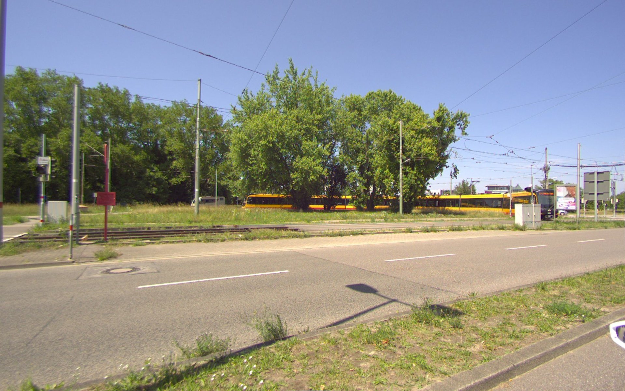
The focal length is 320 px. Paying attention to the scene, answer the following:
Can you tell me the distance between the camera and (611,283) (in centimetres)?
564

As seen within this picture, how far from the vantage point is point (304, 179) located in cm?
4023

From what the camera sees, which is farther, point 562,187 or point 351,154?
point 351,154

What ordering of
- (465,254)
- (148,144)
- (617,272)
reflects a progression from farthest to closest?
(148,144), (465,254), (617,272)

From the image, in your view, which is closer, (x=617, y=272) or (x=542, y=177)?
(x=617, y=272)

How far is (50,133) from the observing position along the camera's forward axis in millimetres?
54345

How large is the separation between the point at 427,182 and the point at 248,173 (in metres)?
26.1

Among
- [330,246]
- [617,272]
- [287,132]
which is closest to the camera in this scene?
[617,272]

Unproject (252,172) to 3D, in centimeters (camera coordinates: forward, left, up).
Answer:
(4560, 893, 340)

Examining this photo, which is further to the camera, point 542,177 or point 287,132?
point 542,177

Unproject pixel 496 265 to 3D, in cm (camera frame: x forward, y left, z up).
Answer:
(791, -448, -159)

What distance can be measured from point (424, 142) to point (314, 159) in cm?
1315

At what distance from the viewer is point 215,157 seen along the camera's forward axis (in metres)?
73.0

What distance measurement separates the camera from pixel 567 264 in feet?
26.3

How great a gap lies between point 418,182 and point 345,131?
17.9 meters

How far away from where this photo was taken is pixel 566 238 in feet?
49.7

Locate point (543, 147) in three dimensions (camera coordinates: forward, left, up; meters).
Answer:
(53.64, -38.25, 8.05)

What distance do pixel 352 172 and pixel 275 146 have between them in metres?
11.3

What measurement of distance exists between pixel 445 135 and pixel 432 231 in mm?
28893

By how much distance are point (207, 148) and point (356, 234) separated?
6090cm

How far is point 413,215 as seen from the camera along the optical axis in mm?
33023

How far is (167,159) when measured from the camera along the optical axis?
71.1 meters

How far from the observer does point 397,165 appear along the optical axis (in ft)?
131
